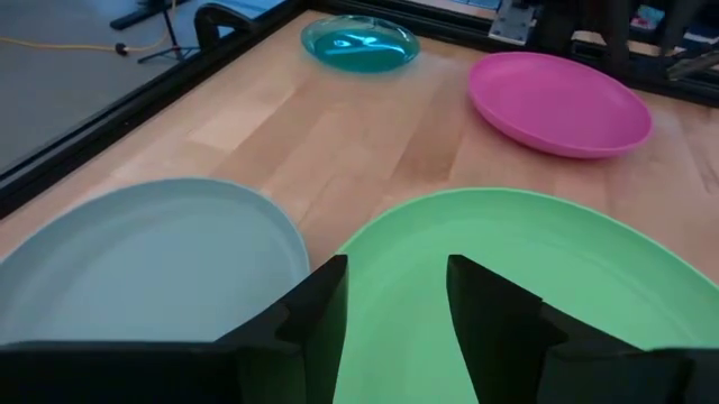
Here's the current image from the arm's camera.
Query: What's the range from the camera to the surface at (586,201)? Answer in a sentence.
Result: Looking through the camera, the surface at (586,201) is about 0.32 meters away.
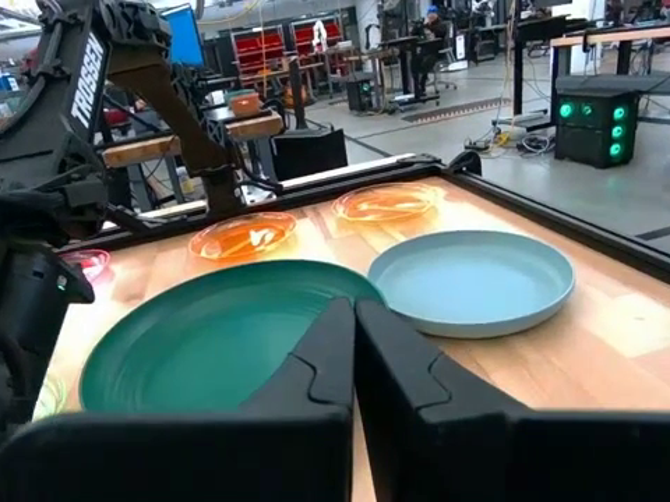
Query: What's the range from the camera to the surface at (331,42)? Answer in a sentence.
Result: Looking through the camera, the surface at (331,42) is about 4.81 meters away.
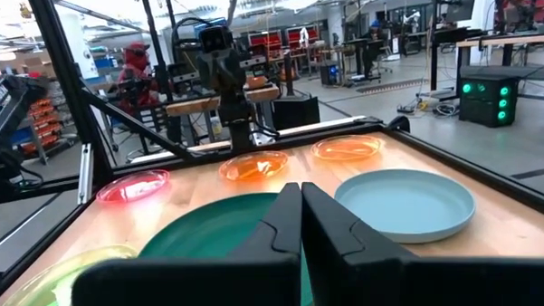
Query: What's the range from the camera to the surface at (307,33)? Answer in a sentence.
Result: Looking through the camera, the surface at (307,33) is about 4.83 meters away.
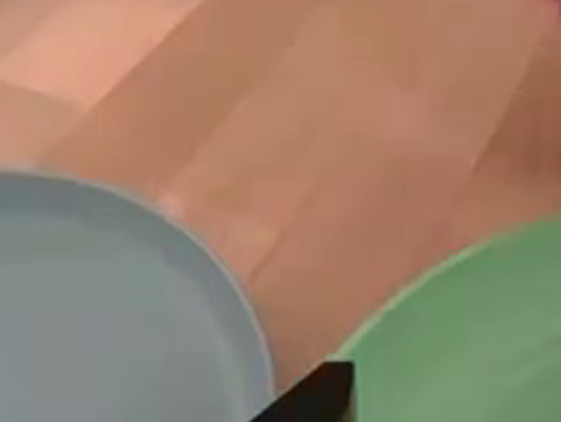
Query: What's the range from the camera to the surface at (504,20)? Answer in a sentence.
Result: Looking through the camera, the surface at (504,20) is about 0.38 meters away.
